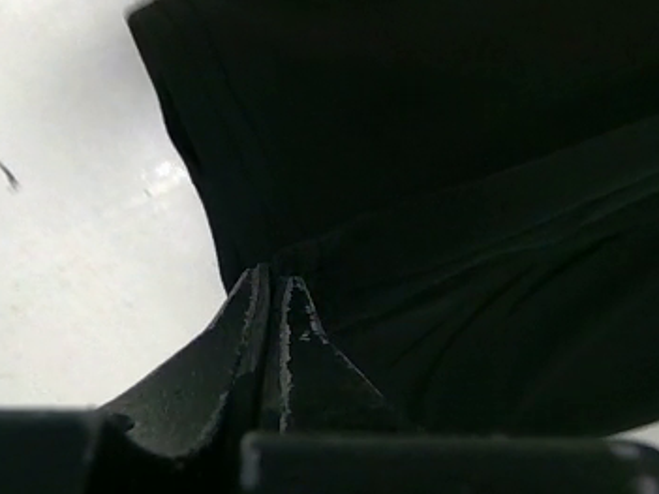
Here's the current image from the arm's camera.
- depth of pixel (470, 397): 27.1 centimeters
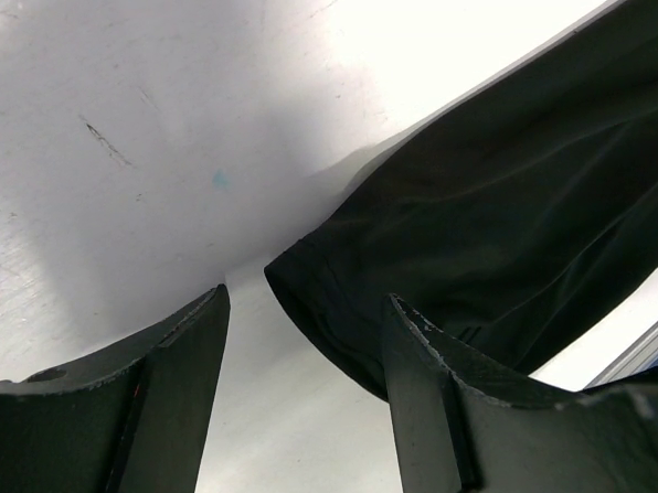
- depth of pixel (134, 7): 10.4 centimeters
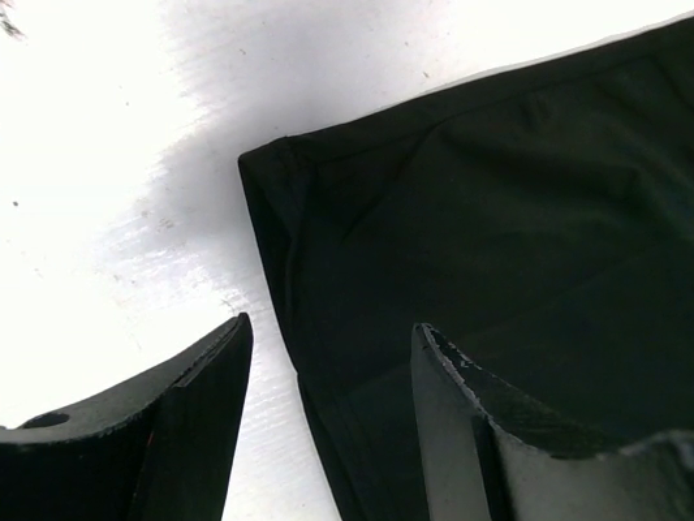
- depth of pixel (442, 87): 20.2 centimeters
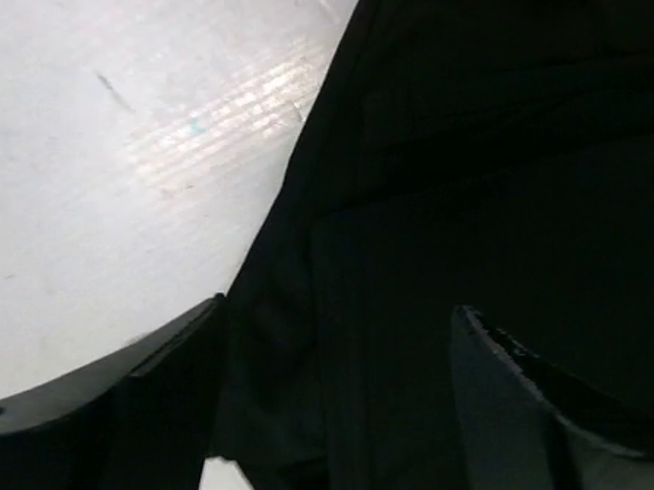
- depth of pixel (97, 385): 9.0 centimeters
